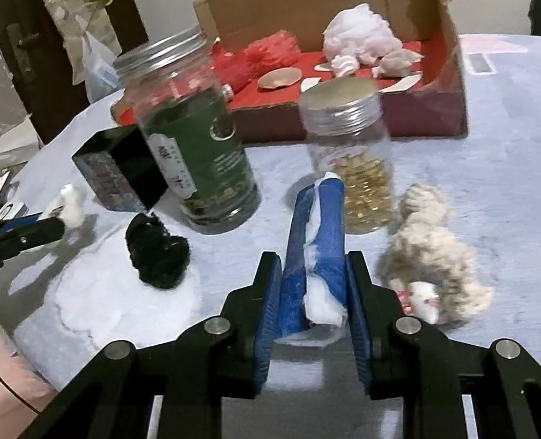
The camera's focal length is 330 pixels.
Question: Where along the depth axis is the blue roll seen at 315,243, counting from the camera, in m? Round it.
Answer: That's 0.12 meters.

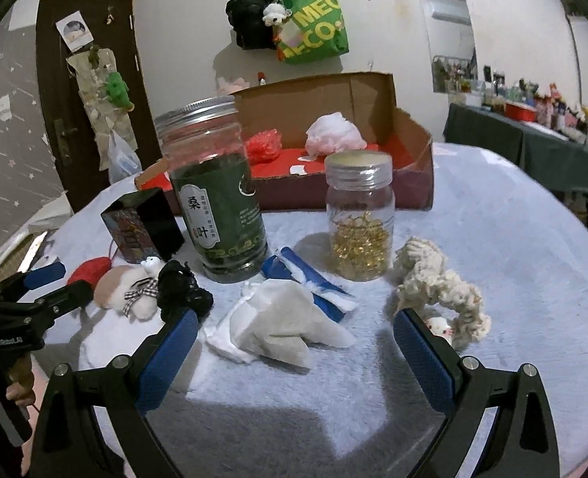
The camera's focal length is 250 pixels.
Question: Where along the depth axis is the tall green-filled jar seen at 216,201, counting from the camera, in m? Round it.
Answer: That's 0.14 meters.

